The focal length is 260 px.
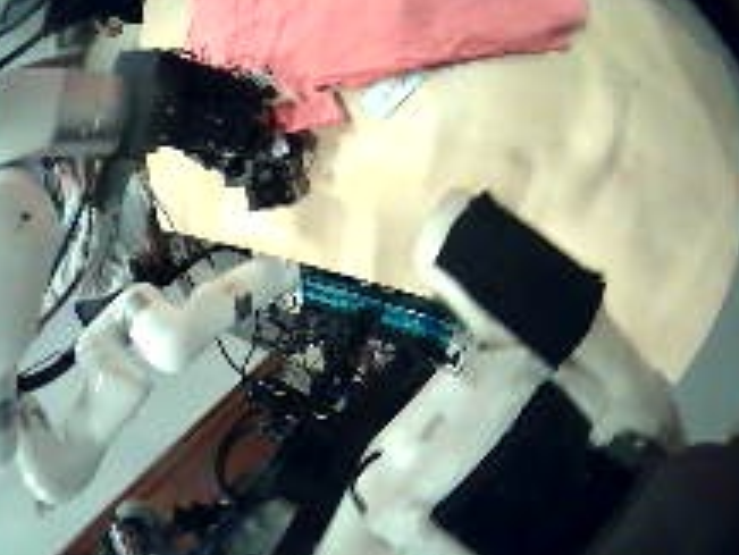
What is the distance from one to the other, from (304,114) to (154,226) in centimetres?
132.2

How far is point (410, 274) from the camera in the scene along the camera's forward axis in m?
0.38

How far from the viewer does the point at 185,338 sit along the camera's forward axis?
30.7 cm

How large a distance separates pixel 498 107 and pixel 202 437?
6.250 feet

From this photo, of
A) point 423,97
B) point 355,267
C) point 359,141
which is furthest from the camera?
point 355,267

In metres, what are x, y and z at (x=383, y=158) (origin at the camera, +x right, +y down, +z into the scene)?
(0.021, -0.156, 0.325)

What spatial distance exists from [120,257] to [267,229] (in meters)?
1.27

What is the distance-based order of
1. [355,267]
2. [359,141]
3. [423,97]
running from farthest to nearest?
1. [355,267]
2. [359,141]
3. [423,97]

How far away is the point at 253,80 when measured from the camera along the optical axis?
8.53 inches

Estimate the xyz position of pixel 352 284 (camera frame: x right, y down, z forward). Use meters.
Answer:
(-0.032, 0.012, 0.488)

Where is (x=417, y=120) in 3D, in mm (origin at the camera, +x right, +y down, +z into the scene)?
(62, -190, 289)

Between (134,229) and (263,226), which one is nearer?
(263,226)

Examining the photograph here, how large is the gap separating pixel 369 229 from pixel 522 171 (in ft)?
0.70

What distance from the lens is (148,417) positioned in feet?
3.61

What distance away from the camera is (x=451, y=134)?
0.925ft

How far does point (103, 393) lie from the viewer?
0.670ft

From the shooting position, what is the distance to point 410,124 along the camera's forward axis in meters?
0.29

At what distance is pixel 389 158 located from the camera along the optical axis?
322mm

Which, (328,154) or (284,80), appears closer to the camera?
(284,80)

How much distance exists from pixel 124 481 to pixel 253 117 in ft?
6.22

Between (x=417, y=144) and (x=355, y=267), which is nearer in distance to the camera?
(x=417, y=144)

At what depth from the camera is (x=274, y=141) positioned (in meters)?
0.30

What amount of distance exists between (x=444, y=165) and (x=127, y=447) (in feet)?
6.53
